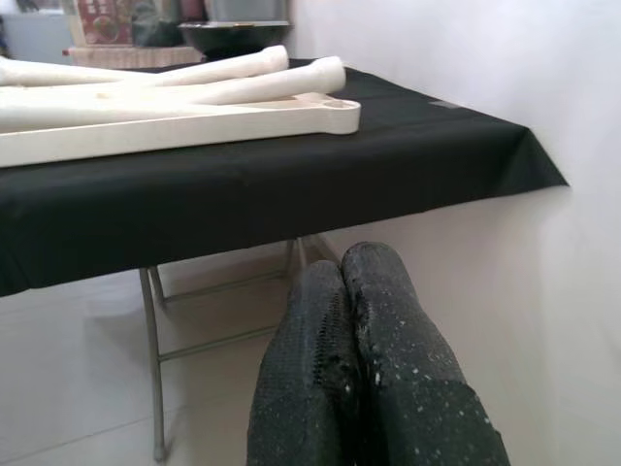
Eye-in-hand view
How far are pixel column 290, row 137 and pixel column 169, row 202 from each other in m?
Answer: That's roughly 0.179 m.
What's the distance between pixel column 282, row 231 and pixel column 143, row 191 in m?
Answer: ~0.164 m
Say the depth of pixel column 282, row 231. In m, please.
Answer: That's 0.482 m.
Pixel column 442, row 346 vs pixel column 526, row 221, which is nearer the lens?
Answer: Pixel column 442, row 346 is closer.
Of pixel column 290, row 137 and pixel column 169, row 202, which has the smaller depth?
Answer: Pixel column 169, row 202 is closest.
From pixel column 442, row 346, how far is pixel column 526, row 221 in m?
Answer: My estimate is 0.578 m.
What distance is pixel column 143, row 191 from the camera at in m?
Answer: The camera is 0.411 m from pixel column 143, row 191.
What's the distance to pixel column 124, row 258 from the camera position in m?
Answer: Pixel column 124, row 258 sits about 0.433 m away.
